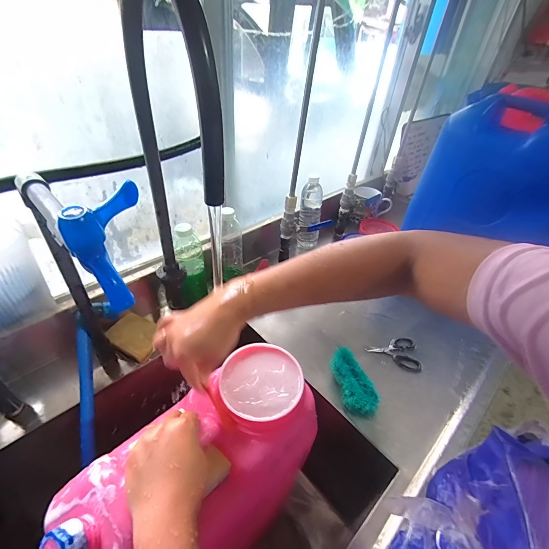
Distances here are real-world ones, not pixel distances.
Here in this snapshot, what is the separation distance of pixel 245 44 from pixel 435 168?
0.493 metres

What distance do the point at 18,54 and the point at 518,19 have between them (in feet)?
5.816

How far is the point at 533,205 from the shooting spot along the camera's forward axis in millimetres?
619

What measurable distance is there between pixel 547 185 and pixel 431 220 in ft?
0.718

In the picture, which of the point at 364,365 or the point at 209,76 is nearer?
the point at 209,76

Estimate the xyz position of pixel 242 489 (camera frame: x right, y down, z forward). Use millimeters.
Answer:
(-38, 251, 358)

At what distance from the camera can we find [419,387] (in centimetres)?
58.6

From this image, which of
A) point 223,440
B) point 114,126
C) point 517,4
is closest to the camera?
point 223,440

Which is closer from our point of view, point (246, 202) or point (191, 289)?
point (191, 289)

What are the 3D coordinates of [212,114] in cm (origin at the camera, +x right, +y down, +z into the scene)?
(-5.2, -13.4, 25.5)

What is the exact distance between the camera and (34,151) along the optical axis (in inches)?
20.53

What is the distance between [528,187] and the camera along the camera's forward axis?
23.84 inches

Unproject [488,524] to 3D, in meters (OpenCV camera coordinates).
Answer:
(0.136, 0.158, 0.194)

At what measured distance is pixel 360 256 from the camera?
1.127 ft

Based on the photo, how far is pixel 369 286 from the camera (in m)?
0.348

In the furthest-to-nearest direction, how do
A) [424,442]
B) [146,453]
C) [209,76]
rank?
1. [424,442]
2. [146,453]
3. [209,76]

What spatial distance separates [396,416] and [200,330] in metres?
0.398

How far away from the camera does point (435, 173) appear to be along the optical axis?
2.312ft

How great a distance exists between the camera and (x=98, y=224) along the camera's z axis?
24.6 centimetres

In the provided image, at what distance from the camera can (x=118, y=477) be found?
0.311 m

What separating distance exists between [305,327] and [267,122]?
50.9 centimetres

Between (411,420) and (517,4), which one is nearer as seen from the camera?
(411,420)

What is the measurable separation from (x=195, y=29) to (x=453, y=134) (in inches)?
25.11
